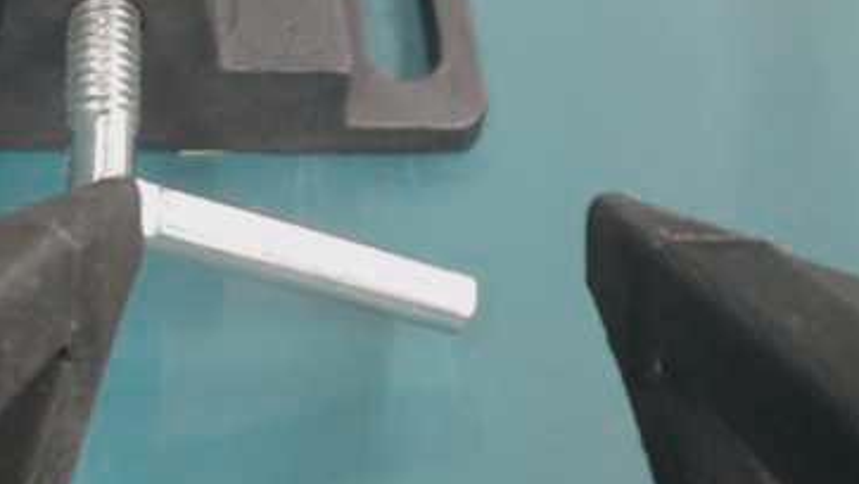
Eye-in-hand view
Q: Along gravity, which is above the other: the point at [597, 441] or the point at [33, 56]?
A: The point at [33, 56].
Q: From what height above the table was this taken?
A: 10.4 inches.
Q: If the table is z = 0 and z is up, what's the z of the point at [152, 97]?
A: 0.8 inches.
